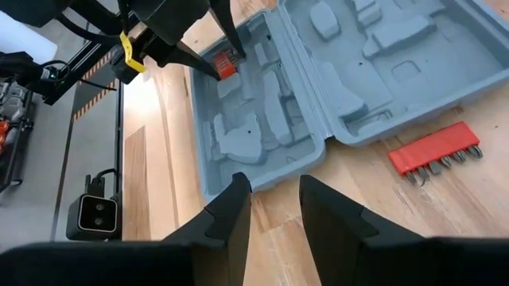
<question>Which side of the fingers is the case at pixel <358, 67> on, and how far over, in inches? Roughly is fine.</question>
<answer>3 in right</answer>
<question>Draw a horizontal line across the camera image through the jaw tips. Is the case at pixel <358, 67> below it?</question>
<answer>no</answer>
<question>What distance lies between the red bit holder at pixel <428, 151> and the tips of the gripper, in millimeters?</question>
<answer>approximately 124 mm</answer>
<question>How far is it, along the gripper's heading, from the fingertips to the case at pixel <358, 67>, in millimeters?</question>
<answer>approximately 138 mm</answer>
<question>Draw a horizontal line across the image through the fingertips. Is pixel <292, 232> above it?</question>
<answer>no</answer>
